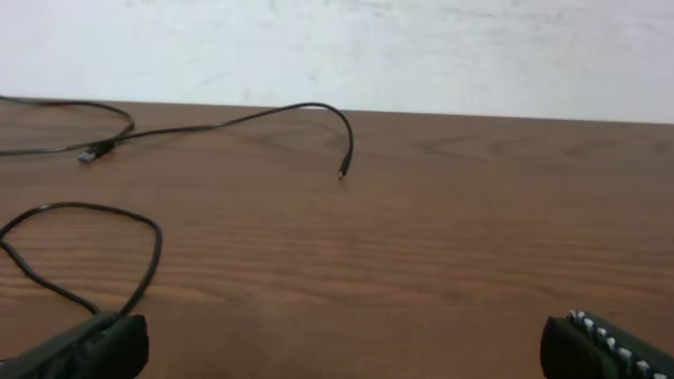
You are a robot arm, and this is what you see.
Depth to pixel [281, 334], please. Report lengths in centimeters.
29.9 centimetres
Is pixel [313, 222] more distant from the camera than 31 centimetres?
yes
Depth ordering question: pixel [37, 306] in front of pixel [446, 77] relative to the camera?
yes
